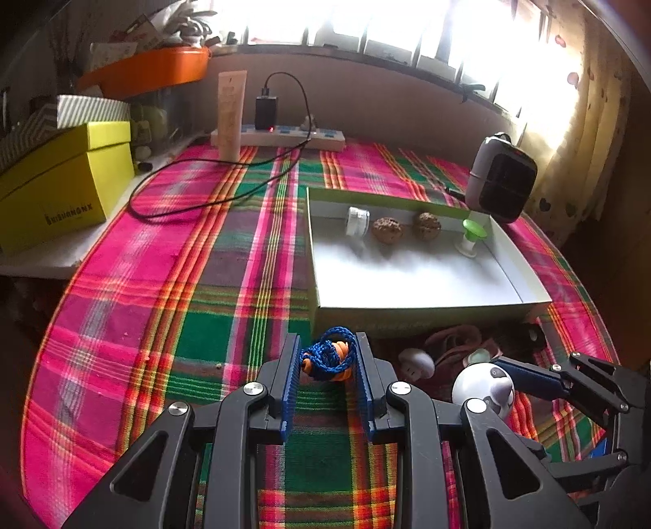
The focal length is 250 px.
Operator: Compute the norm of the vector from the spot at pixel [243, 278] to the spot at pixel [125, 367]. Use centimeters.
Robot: about 11.6 centimeters
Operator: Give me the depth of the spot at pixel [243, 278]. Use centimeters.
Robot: about 19.1 centimeters
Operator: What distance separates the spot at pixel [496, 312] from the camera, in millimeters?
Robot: about 165 millimeters
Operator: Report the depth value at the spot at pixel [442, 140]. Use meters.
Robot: about 0.559 meters
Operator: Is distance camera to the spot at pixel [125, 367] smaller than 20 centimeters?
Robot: yes
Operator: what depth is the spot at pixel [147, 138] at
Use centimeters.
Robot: about 33.4 centimeters
